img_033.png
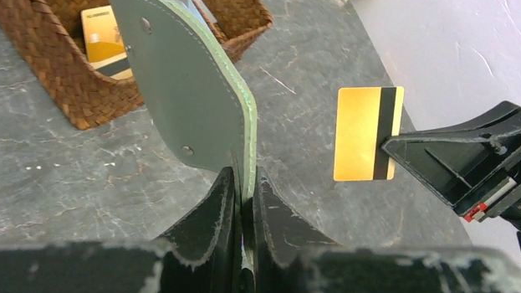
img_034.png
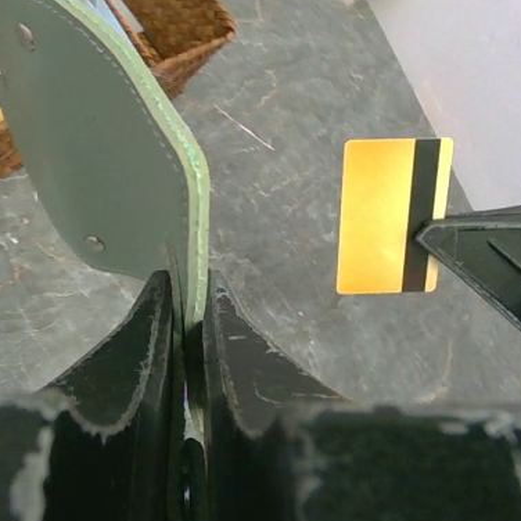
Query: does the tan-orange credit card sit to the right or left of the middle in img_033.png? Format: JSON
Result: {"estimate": "right"}
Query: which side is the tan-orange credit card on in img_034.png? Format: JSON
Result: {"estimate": "right"}
